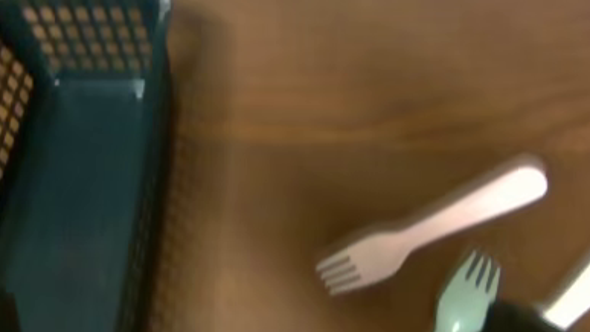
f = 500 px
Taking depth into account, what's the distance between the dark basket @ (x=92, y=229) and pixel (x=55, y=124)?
about 9.3 centimeters
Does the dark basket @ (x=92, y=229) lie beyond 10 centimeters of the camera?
yes
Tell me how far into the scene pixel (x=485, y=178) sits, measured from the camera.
about 33.5 centimeters
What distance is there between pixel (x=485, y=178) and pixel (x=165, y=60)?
about 21.9 centimeters
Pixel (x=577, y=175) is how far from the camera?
about 33.8 centimeters
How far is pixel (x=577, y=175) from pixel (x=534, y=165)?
about 2.6 centimeters
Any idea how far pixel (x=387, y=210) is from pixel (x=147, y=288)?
about 15.8 centimeters
